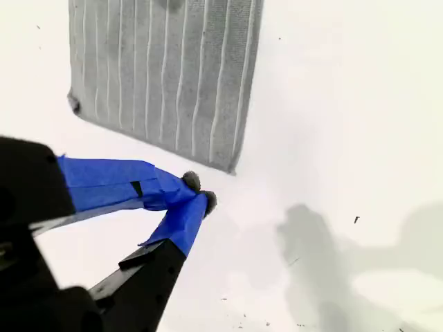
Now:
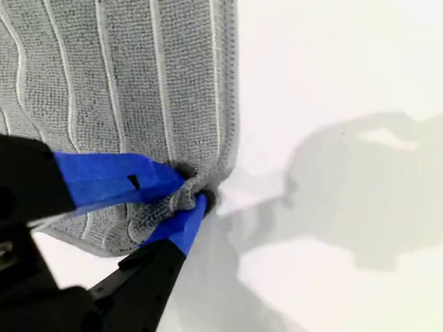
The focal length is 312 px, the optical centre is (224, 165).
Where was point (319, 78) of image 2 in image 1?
[388, 53]
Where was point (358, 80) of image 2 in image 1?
[413, 55]
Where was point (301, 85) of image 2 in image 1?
[375, 57]
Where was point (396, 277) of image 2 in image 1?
[427, 197]
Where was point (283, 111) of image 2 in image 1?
[361, 73]
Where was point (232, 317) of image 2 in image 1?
[302, 221]
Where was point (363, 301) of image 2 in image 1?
[401, 217]
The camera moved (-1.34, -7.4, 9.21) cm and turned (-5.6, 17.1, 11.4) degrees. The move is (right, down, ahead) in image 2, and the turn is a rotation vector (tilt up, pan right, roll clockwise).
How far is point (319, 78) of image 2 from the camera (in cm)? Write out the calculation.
In image 1: (388, 53)
Lens distortion: small
Corrected for the turn = (388, 53) rotated by (5.6, -17.1, -11.4) degrees = (261, 9)
Disparity in y = 9 - 78 = -69 px
Pixels from centre = 9 - 165 = -156 px
Depth = (focal length · move down - pixels from centre · move ahead) / disparity = (312 · (-7.4) - (-156) · 9.21) / (-69) = (-2308.8 - (-1436.76)) / (-69) = -872.04 / (-69) = 12.6 cm
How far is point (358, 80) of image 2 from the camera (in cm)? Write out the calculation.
In image 1: (413, 55)
Lens distortion: small
Corrected for the turn = (413, 55) rotated by (5.6, -17.1, -11.4) degrees = (283, 10)
Disparity in x = 283 - 358 = -75 px
Pixels from centre = 283 - 224 = 59 px
Depth = (focal length · move right - pixels from centre · move ahead) / disparity = (312 · (-1.34) - 59 · 9.21) / (-75) = (-418.08 - 543.39) / (-75) = -961.47 / (-75) = 12.8 cm
